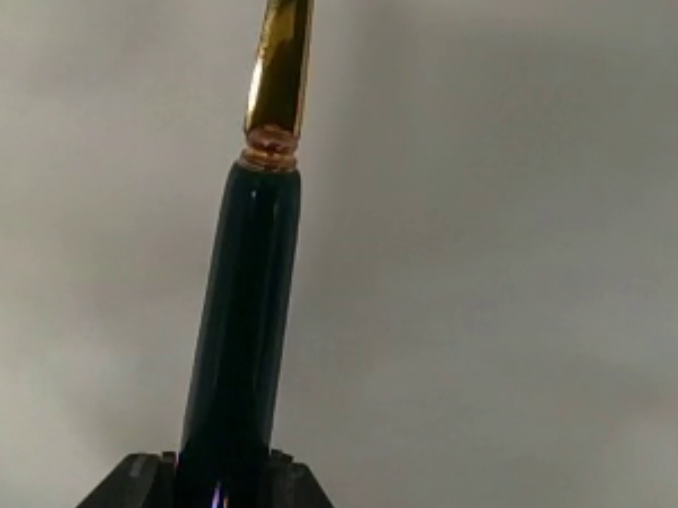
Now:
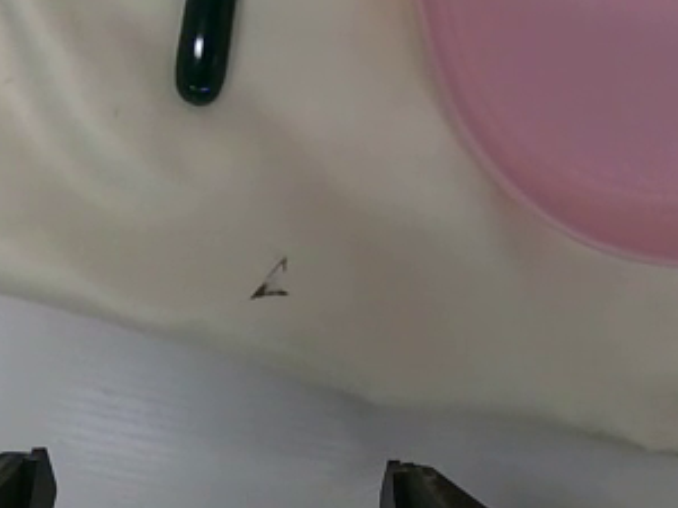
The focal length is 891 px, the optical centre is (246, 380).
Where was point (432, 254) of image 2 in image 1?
out of view
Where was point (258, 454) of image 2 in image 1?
out of view
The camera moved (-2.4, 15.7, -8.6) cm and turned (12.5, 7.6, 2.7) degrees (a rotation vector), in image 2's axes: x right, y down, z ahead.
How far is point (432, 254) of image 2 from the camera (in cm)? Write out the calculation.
In image 1: out of view, so can't triangulate
Depth ≈ 28.9 cm
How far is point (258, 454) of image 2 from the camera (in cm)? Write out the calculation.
In image 1: out of view, so can't triangulate
Depth ≈ 32.0 cm
